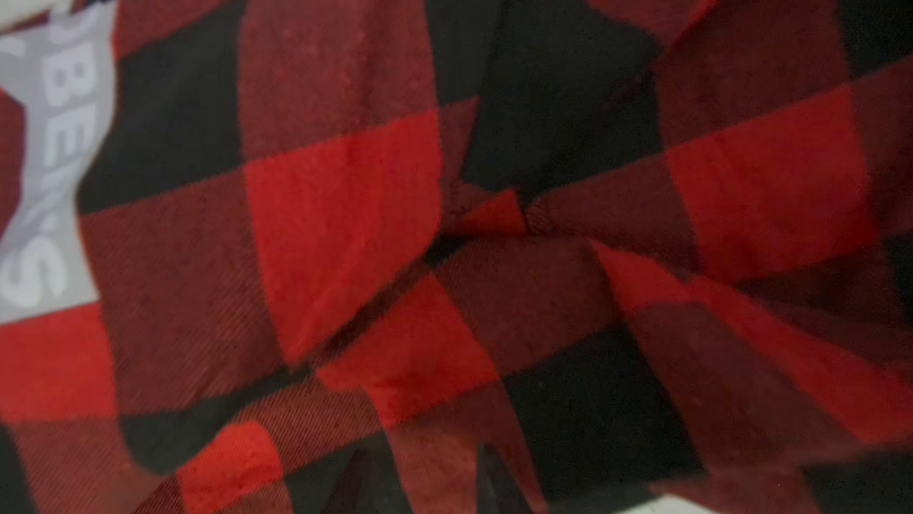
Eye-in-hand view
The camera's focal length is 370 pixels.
The grey label at pixel 46,182, left of the hand or right of it? left
Report the distance the grey label at pixel 46,182 lies ahead of the fingertips along the gripper's heading. I need it in millimetres. No need to be exact. 32
